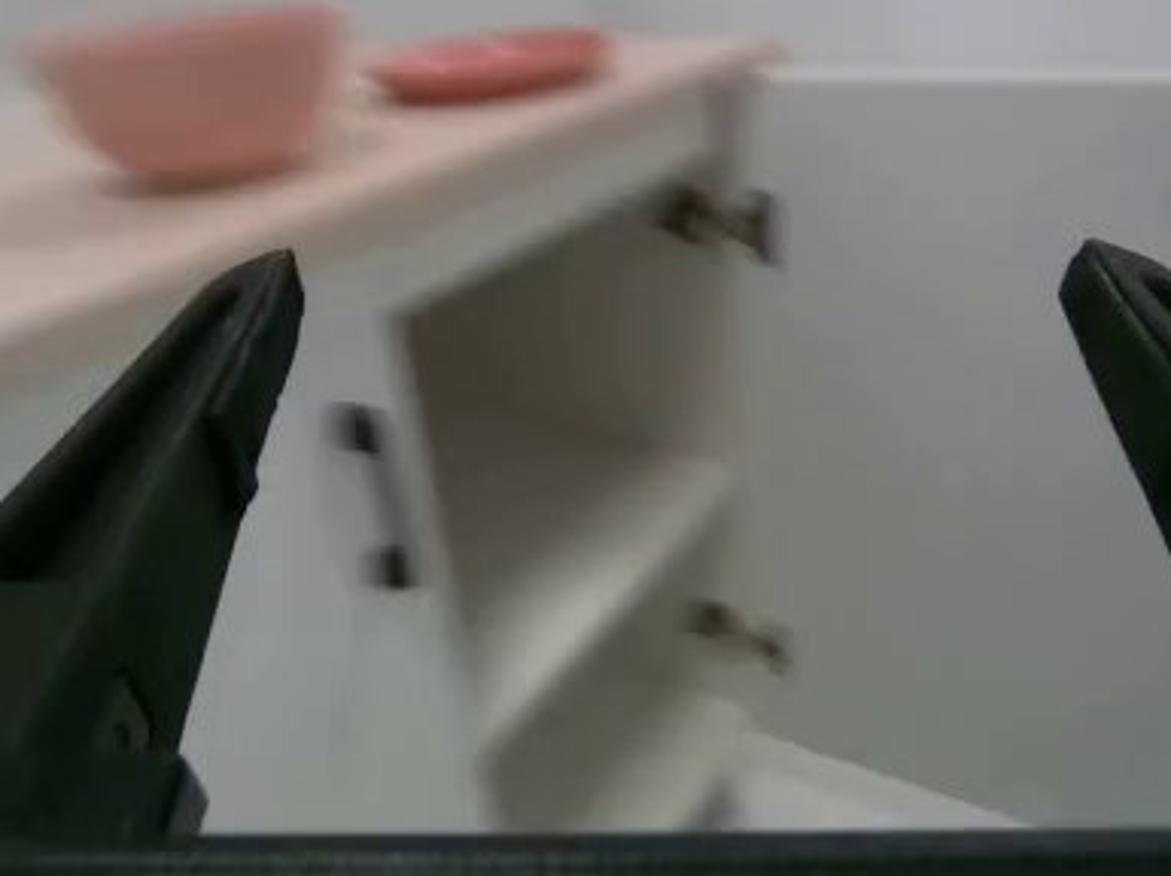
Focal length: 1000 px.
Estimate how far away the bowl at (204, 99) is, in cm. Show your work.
True size ≈ 12.3 cm
Endpoints: (67, 118), (332, 83)
Apparent size = √((332 − 67)² + (118 − 83)²) = 267 px
Depth = focal length × true size ÷ apparent size = 1000 × 12.3 ÷ 267 = 46.1 cm
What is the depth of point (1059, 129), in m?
0.691
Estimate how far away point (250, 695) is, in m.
0.466
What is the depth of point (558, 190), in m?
0.621
